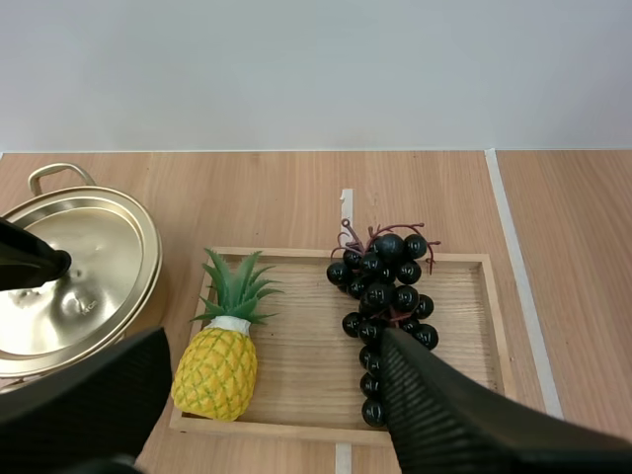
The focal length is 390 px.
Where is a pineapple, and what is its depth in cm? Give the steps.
Position in the image: (215, 374)
Opposite edges: (206, 417), (246, 257)
Apparent size = √((246 - 206)² + (417 - 257)²) = 165 px
Physical size ≈ 12.2 cm
Distance from the camera = focal length · physical size / apparent size = 390 · 12.2 / 165 = 28.8 cm
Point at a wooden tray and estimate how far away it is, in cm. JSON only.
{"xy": [308, 397], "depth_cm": 30.7}
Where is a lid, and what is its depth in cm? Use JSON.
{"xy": [53, 323], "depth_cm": 28.5}
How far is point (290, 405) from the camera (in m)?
0.305
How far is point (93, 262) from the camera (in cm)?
31.0
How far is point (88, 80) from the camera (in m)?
0.389
